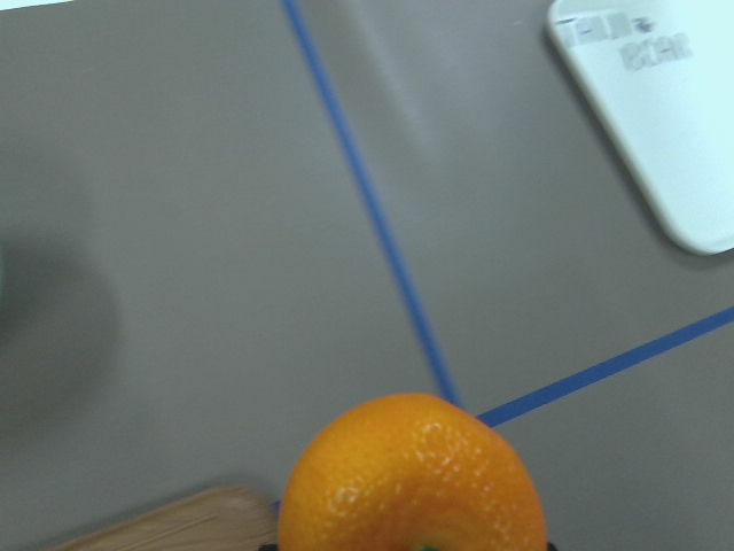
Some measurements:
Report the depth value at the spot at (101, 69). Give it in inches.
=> It's roughly 15.7 in from the lens.
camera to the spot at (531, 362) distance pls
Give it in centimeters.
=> Maybe 35.6 cm.
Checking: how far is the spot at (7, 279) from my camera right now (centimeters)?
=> Somewhere near 32.5 cm.
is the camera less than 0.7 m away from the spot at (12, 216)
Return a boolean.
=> true
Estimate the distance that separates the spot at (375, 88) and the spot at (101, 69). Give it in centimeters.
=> Around 20.8 cm, point to point.
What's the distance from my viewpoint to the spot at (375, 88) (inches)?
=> 17.0 in, roughly.
